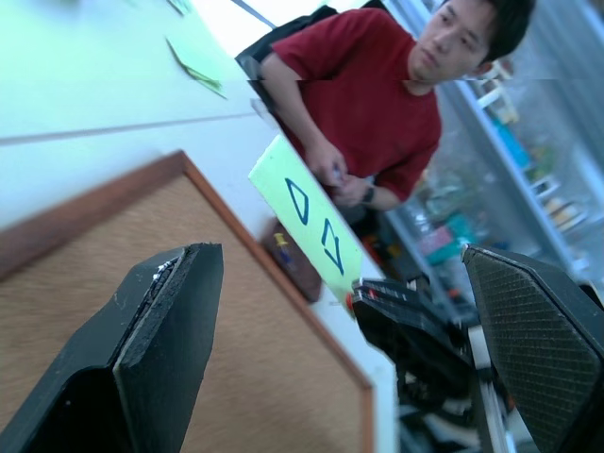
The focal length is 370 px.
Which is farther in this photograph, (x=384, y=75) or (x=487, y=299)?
(x=384, y=75)

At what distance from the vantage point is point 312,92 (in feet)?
2.97

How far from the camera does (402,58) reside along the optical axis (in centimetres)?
88.8

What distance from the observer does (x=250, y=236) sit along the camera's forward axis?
342 millimetres

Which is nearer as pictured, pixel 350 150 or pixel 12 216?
pixel 12 216

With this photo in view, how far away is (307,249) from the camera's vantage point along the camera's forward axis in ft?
0.56

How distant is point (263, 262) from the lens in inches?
13.25

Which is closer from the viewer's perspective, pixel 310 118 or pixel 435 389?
pixel 435 389

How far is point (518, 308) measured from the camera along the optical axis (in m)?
0.08

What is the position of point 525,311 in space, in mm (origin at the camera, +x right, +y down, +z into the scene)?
(46, 17, 76)

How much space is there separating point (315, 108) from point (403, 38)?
268 mm

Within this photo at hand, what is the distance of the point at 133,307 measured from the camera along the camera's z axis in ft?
0.21

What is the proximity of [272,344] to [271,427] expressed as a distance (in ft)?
0.21

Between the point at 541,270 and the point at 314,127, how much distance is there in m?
0.83

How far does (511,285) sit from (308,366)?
0.26m

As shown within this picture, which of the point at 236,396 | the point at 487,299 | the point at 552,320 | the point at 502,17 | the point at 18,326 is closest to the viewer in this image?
the point at 552,320

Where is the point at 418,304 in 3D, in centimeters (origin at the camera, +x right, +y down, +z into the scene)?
(5.7, 3.8, 18.2)

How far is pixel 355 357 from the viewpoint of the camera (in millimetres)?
423

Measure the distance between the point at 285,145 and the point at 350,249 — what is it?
60mm

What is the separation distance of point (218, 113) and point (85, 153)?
0.26 m

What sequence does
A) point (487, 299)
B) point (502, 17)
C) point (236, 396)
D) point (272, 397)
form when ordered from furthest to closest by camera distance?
point (502, 17) → point (272, 397) → point (236, 396) → point (487, 299)

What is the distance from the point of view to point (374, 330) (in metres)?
0.17

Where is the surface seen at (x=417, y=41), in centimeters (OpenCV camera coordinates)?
(27.1, -43.9, 87.0)
